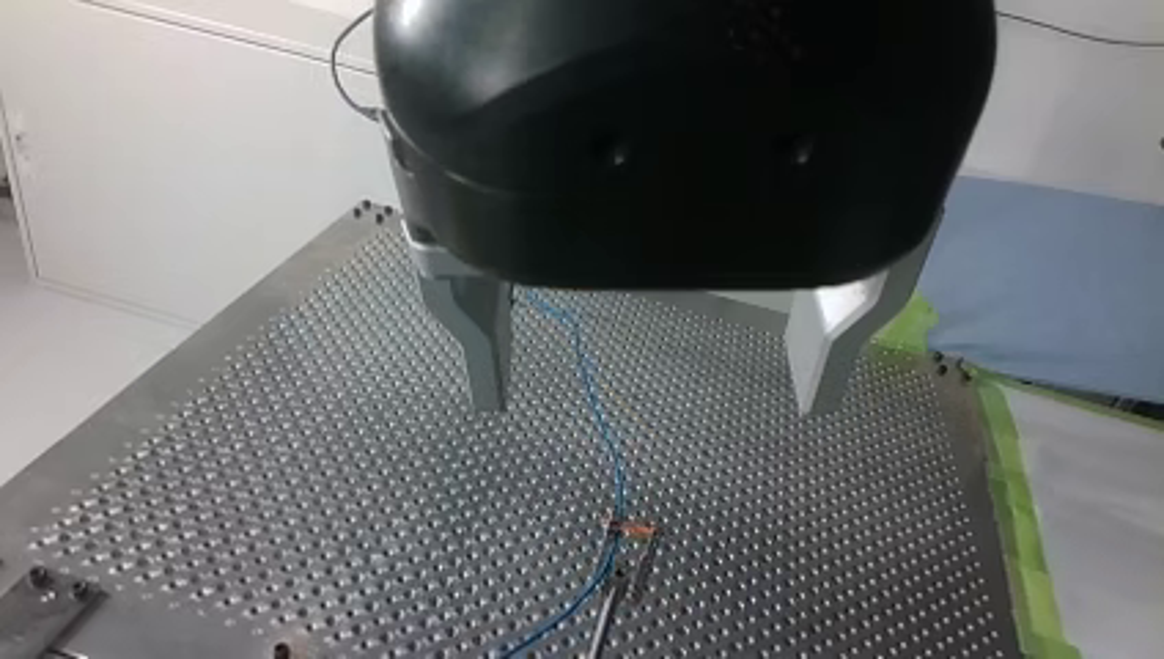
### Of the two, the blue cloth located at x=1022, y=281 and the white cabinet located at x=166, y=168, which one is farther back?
white cabinet

